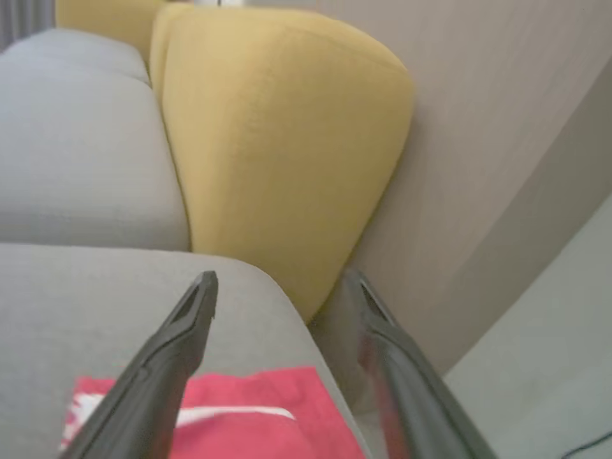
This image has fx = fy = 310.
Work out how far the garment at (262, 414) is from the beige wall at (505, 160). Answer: roughly 41.0 cm
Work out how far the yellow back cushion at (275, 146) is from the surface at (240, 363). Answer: roughly 28.7 cm
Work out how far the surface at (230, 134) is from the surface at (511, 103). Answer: roughly 36.4 cm
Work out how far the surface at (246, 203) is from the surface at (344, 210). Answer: roughly 16.9 cm
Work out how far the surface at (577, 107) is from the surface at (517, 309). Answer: roughly 40.3 cm
